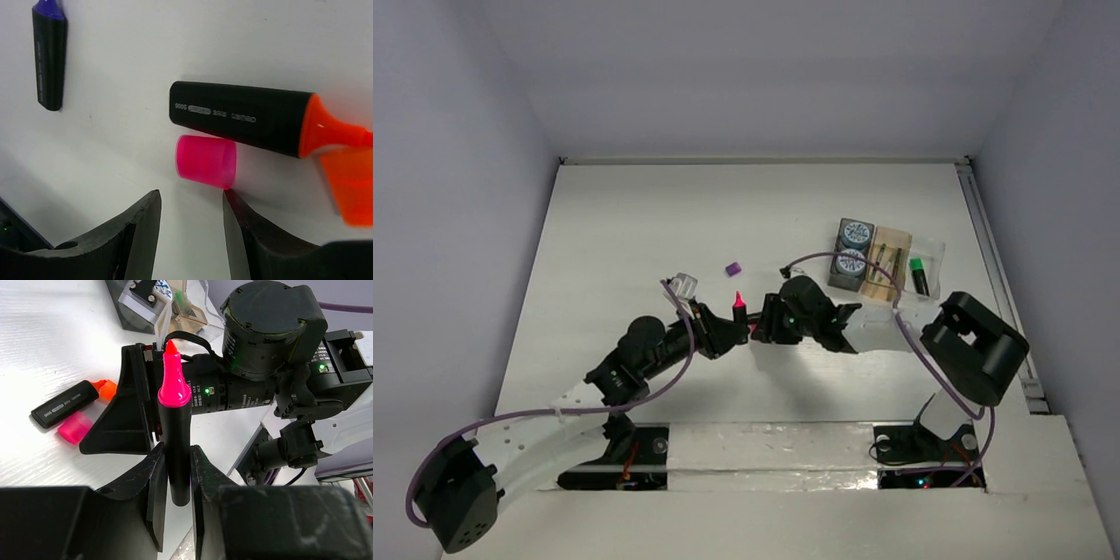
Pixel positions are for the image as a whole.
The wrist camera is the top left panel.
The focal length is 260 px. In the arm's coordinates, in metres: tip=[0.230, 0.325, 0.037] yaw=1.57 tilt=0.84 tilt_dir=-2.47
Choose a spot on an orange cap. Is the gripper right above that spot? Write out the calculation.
Orange cap: pixel (369, 186)
Where the gripper would land: (204, 188)
Gap right in the image ≈ 0.083 m
Gap up in the image ≈ 0.021 m
Image right, in the arm's axes = (cos(yaw), sin(yaw)) = (cos(1.57), sin(1.57)) = (0.001, 1.000)
Image up, in the arm's axes = (-sin(yaw), cos(yaw)) = (-1.000, 0.001)
Move = gap right × image right + gap up × image up = 0.083 × (0.001, 1.000) + 0.021 × (-1.000, 0.001) = (-0.021, 0.083) m
New position = tip + move = (0.230, 0.325) + (-0.021, 0.083) = (0.209, 0.408) m
Length of the move = √((-0.021)² + 0.083²) = 0.086 m
Lined up (within 0.02 m)? 0.086 ≥ 0.02, so no
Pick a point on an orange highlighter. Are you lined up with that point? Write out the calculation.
Orange highlighter: pixel (239, 118)
Where the gripper would land: (204, 188)
Gap right in the image ≈ 0.029 m
Gap up in the image ≈ 0.045 m
Image right, in the arm's axes = (cos(yaw), sin(yaw)) = (cos(1.57), sin(1.57)) = (0.001, 1.000)
Image up, in the arm's axes = (-sin(yaw), cos(yaw)) = (-1.000, 0.001)
Move = gap right × image right + gap up × image up = 0.029 × (0.001, 1.000) + 0.045 × (-1.000, 0.001) = (-0.045, 0.029) m
New position = tip + move = (0.230, 0.325) + (-0.045, 0.029) = (0.185, 0.354) m
Length of the move = √((-0.045)² + 0.029²) = 0.054 m
Lined up (within 0.02 m)? 0.054 ≥ 0.02, so no
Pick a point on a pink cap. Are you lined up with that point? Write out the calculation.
Pink cap: pixel (206, 161)
Where the gripper would land: (204, 188)
Gap right in the image ≈ 0.011 m
Gap up in the image ≈ 0.022 m
Image right, in the arm's axes = (cos(yaw), sin(yaw)) = (cos(1.57), sin(1.57)) = (0.001, 1.000)
Image up, in the arm's axes = (-sin(yaw), cos(yaw)) = (-1.000, 0.001)
Move = gap right × image right + gap up × image up = 0.011 × (0.001, 1.000) + 0.022 × (-1.000, 0.001) = (-0.022, 0.011) m
New position = tip + move = (0.230, 0.325) + (-0.022, 0.011) = (0.208, 0.336) m
Length of the move = √((-0.022)² + 0.011²) = 0.025 m
Lined up (within 0.02 m)? 0.025 ≥ 0.02, so no
